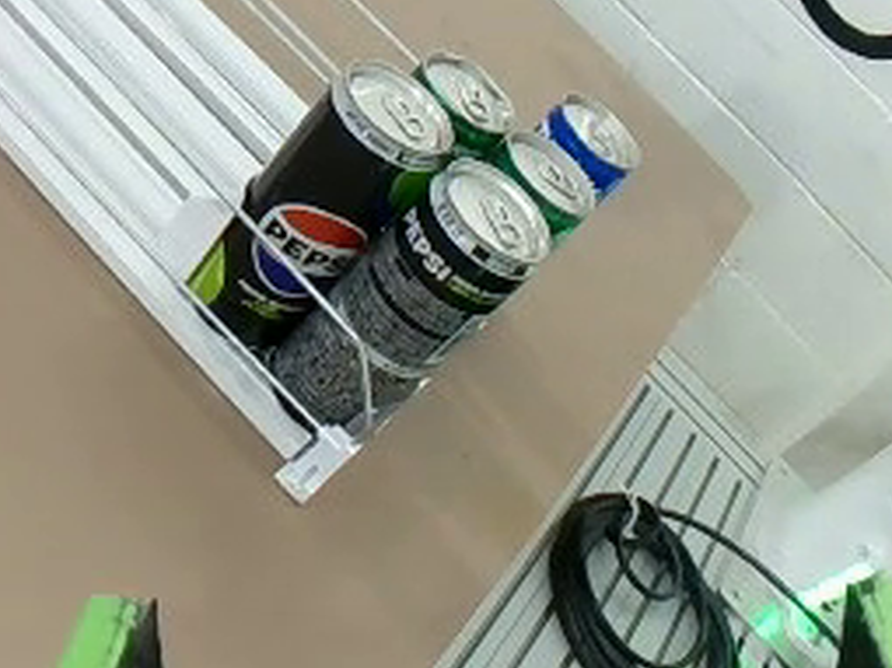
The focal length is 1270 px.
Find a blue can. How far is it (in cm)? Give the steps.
Pixel: (582, 127)
Endpoints: (564, 103), (624, 176)
Span in pixels = √((624 − 564)² + (176 − 103)²) = 94 px
Physical span ≈ 4.7 cm
Distance = focal length × physical span ÷ span in pixels = 1270 × 4.7 ÷ 94 = 63.5 cm
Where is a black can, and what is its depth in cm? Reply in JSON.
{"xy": [365, 152], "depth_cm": 49.8}
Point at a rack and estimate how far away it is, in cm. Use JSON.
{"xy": [78, 40], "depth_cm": 67.0}
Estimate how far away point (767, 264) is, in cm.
202.2
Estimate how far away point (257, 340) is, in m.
0.563
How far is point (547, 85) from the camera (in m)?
1.001
